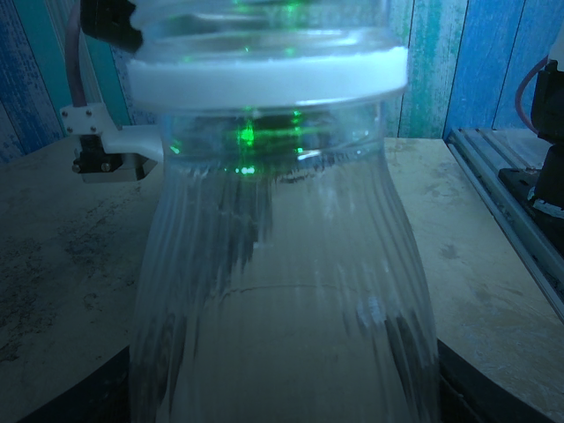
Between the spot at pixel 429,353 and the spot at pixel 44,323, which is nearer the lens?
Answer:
the spot at pixel 429,353
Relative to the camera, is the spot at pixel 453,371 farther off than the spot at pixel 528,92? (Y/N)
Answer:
N
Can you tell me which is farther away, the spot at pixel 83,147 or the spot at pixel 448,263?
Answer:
the spot at pixel 448,263
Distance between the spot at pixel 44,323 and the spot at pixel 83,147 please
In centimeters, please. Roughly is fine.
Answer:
around 14 cm
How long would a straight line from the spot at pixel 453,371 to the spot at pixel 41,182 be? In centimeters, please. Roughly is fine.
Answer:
around 57 cm
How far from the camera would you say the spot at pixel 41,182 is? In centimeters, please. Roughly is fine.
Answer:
around 48 cm
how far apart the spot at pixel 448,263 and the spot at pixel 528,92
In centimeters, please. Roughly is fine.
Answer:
around 46 cm
